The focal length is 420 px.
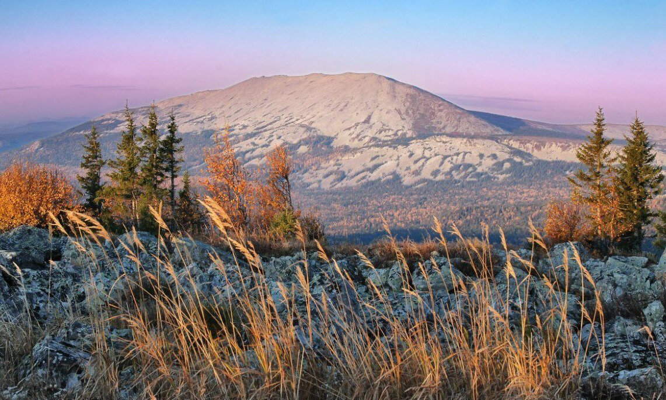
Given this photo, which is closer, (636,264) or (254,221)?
(636,264)

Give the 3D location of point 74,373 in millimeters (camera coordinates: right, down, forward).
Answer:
(-2250, 1511, 3691)

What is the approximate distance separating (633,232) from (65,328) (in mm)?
49568

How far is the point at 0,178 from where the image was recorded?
31.2 meters

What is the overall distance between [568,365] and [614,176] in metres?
47.0

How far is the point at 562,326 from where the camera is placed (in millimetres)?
5160

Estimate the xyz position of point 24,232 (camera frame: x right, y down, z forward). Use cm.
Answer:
(-675, 71, 929)

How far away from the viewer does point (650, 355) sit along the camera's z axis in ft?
14.5

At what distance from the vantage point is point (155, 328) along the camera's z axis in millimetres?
4836

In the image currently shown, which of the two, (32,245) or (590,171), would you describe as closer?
(32,245)

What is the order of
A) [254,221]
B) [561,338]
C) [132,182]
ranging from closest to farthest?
[561,338] → [254,221] → [132,182]

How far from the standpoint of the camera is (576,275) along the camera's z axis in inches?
320

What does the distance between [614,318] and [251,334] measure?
15.7 ft

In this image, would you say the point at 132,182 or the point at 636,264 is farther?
the point at 132,182

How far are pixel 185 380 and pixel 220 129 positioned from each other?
44.1m

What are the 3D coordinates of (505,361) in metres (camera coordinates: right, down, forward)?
(1.42, 1.32, 3.48)

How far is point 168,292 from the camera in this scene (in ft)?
22.2

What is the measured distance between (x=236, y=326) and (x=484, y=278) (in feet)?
9.89

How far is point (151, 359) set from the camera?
3.88 meters

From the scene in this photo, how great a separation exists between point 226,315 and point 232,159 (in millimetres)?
34383

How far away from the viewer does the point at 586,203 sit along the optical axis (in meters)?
44.6

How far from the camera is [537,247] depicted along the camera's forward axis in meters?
11.4

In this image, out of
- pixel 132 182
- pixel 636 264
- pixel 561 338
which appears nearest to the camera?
pixel 561 338
